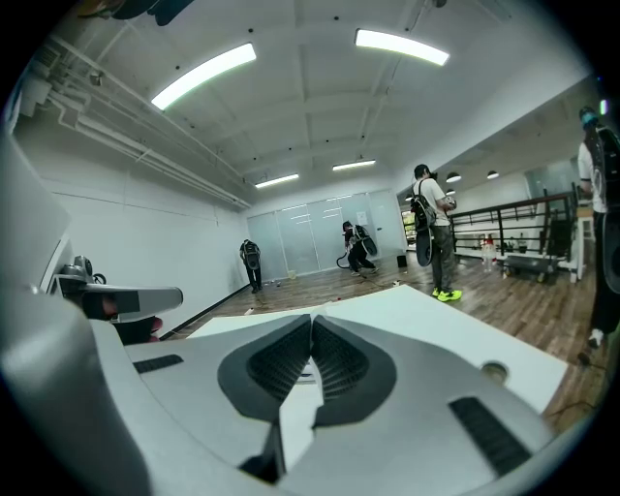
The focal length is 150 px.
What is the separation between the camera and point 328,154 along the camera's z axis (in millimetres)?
3998

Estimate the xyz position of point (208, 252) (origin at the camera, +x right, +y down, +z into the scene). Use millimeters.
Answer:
(-2416, 171, 2972)

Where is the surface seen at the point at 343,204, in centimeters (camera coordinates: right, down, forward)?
(98.6, -130.3, 460.2)

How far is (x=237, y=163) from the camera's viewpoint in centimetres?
353.4

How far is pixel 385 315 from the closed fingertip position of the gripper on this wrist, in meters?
0.403

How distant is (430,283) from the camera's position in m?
1.879

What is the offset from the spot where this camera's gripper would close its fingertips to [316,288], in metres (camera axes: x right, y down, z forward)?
(0.078, 0.886, 2.992)

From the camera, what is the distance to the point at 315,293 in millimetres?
2822

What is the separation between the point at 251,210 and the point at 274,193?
1.016m

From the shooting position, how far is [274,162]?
360.6 cm

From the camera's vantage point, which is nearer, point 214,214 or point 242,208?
point 214,214

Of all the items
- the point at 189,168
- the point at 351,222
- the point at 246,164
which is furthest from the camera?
the point at 351,222

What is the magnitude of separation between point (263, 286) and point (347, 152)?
4795 mm

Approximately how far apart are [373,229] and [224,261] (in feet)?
14.764

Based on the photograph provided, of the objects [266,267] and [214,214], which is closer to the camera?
[214,214]

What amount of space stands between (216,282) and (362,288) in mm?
3151

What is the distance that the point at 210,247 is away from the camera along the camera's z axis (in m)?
3.060

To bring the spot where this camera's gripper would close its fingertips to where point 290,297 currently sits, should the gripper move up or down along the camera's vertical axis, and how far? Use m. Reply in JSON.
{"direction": "down", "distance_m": 1.002}

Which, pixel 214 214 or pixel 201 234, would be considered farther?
pixel 214 214

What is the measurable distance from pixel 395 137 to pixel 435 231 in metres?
3.751

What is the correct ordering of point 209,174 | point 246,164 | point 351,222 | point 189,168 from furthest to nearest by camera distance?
point 351,222 → point 246,164 → point 209,174 → point 189,168

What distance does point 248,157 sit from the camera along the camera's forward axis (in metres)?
3.430

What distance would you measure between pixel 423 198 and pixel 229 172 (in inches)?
173.88

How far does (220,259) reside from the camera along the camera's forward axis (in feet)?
10.821

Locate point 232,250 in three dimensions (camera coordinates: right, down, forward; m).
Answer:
(-2.302, 0.157, 3.900)

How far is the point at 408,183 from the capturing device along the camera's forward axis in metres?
3.712

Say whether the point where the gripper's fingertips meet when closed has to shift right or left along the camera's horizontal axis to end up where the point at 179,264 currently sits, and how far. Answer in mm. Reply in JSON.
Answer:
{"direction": "left", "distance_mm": 2429}
